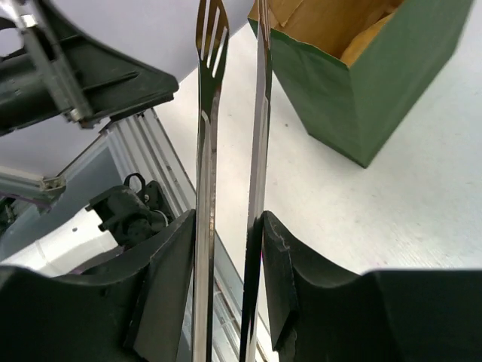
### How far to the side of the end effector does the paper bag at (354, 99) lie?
Maybe 0.102 m to the right.

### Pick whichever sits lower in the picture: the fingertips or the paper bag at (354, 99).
In the picture, the fingertips appear lower than the paper bag at (354, 99).

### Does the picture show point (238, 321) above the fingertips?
No.

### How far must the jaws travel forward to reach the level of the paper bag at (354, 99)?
That'd be 0.135 m.

